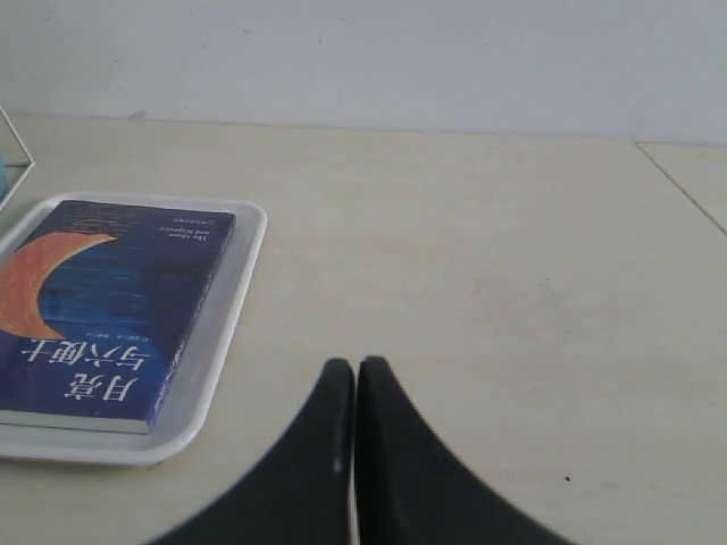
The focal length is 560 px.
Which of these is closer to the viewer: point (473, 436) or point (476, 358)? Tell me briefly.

Point (473, 436) sits closer.

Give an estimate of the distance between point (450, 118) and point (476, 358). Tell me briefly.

approx 36.8 cm

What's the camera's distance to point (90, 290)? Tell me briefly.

Its depth is about 38.4 cm.

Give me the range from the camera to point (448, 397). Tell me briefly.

Approximately 34.2 cm.

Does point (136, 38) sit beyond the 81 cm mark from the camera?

no

